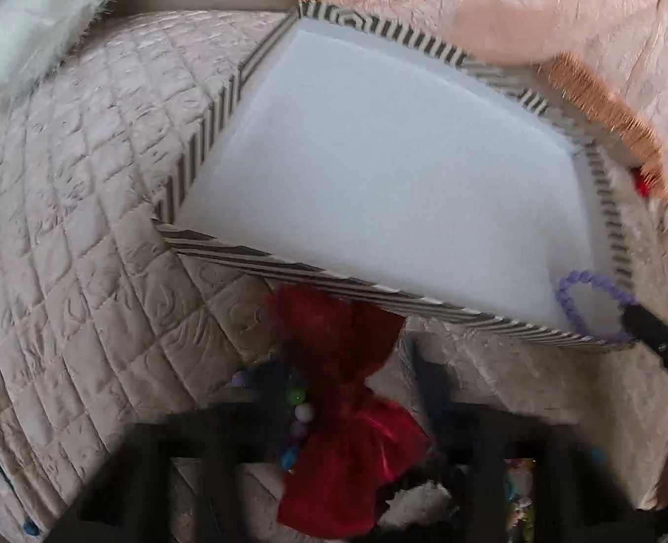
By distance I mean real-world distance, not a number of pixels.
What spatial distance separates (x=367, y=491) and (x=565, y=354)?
181mm

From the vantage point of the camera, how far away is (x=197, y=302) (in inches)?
5.35

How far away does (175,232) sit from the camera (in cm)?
10.8

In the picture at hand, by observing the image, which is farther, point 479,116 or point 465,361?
point 479,116

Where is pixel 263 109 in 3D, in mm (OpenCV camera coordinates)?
(-46, -104, 173)

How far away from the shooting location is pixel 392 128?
189 mm

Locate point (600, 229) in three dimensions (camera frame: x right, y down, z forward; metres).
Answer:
(0.252, -0.039, 0.205)

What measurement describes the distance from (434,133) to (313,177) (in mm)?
103

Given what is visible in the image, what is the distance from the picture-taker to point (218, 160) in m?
0.154

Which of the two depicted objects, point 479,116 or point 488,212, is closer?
point 488,212

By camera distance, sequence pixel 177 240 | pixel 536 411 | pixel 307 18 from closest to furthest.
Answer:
pixel 177 240
pixel 536 411
pixel 307 18

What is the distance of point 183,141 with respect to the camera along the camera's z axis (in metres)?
0.161

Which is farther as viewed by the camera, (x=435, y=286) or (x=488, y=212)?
(x=488, y=212)

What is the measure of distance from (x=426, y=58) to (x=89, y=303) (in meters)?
0.309

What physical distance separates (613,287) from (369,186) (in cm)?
23.8

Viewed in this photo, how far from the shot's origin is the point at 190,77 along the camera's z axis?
0.179 metres

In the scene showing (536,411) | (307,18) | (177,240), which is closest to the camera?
(177,240)

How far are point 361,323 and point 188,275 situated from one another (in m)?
0.088

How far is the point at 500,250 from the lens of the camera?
0.589ft

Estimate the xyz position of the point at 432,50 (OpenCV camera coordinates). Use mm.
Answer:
(83, -195, 206)

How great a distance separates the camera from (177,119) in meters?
0.166

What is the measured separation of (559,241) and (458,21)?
0.770 feet

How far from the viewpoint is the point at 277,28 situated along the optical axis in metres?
0.162
